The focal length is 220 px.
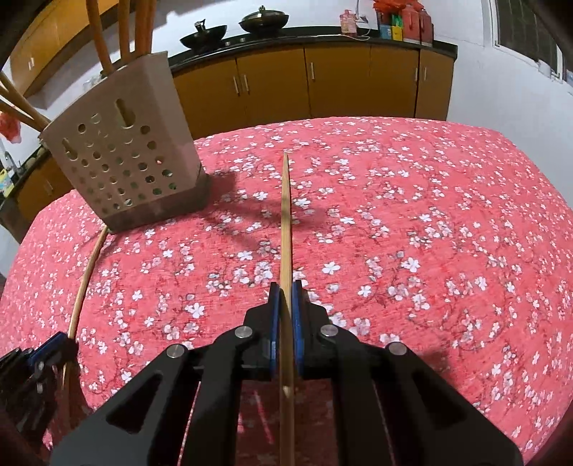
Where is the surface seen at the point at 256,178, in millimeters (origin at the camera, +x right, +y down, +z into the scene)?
(-29, -53, 212)

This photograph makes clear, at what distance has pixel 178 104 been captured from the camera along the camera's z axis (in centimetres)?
15.2

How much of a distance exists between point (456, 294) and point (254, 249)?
14.5 cm

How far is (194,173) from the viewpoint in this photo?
18.2 centimetres

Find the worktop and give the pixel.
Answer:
(429, 214)

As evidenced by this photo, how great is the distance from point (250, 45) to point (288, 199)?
119.0cm

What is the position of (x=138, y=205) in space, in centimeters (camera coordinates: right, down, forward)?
(-14.0, -2.6, 17.4)

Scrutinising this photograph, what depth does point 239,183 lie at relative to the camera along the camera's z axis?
20.9cm

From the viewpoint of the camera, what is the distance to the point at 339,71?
101.4 centimetres

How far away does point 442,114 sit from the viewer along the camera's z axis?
4.051 ft

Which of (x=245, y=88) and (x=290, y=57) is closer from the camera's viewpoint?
(x=290, y=57)

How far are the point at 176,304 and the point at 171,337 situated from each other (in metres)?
0.024

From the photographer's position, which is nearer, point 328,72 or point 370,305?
point 370,305

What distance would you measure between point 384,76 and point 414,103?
327mm

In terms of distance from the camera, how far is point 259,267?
145 mm

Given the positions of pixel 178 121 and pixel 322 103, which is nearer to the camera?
pixel 178 121

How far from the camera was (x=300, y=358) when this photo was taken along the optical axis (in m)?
0.069

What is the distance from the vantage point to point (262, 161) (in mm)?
231
